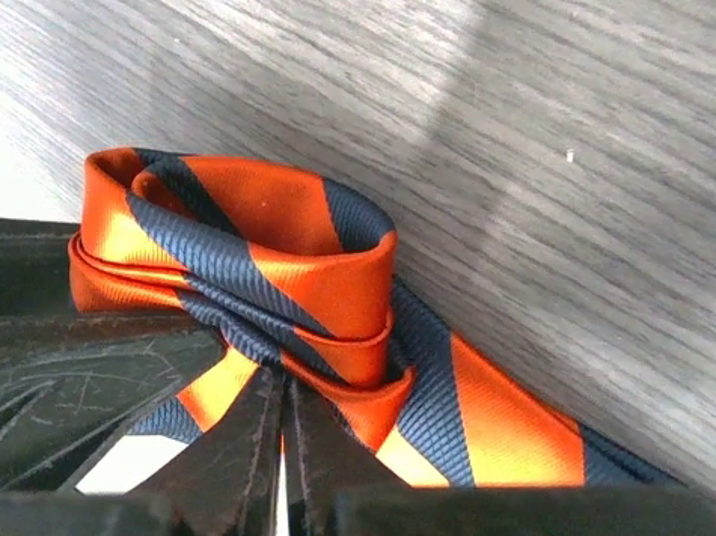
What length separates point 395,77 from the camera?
0.117 meters

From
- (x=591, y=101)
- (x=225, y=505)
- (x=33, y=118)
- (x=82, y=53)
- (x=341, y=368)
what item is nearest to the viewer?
(x=225, y=505)

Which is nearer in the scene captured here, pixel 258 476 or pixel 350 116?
pixel 258 476

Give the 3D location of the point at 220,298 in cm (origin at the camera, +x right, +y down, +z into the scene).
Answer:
(-2.6, 0.6, 12.1)

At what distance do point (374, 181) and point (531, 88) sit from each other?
0.117 feet

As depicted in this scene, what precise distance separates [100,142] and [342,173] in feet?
0.256

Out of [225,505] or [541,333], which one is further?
[541,333]

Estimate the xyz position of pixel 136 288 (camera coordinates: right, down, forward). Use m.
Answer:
(-0.044, 0.004, 0.126)

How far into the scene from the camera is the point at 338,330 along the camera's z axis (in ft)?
0.388

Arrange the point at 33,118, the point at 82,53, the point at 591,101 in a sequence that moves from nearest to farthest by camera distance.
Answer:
the point at 591,101, the point at 82,53, the point at 33,118

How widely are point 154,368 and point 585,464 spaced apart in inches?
3.45

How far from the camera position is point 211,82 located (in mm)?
141

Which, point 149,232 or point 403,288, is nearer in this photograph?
point 149,232

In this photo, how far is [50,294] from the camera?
0.468ft

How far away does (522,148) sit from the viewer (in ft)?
0.366

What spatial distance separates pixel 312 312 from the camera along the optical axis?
4.54 inches

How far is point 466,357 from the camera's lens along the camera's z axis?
13.5 centimetres

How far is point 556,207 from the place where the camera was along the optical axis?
113 millimetres

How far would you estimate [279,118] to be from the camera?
135mm

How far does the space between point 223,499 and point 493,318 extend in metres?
0.073

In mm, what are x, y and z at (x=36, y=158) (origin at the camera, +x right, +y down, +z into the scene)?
(-99, -34, 193)

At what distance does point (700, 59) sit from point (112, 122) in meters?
0.131

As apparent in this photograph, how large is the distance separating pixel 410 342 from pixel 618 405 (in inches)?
1.61
